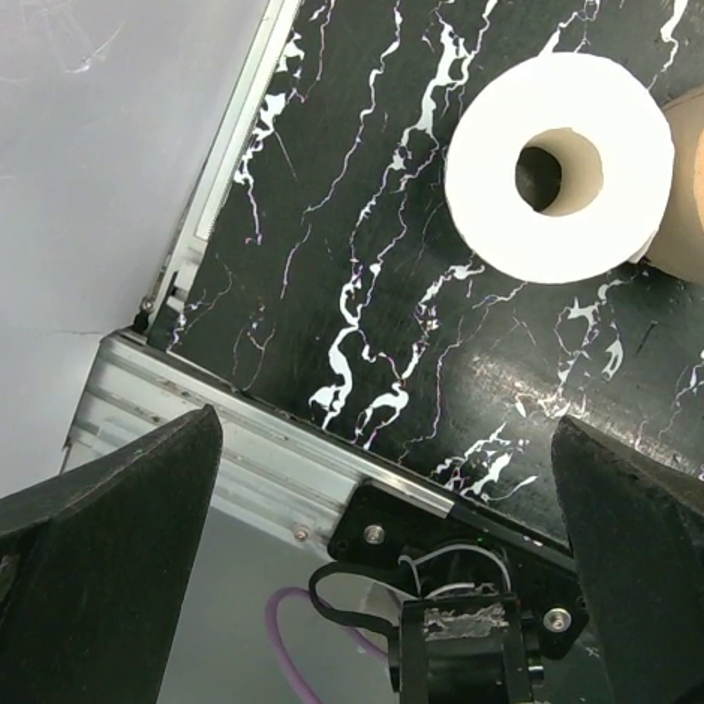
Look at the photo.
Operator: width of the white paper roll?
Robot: 10.2cm.
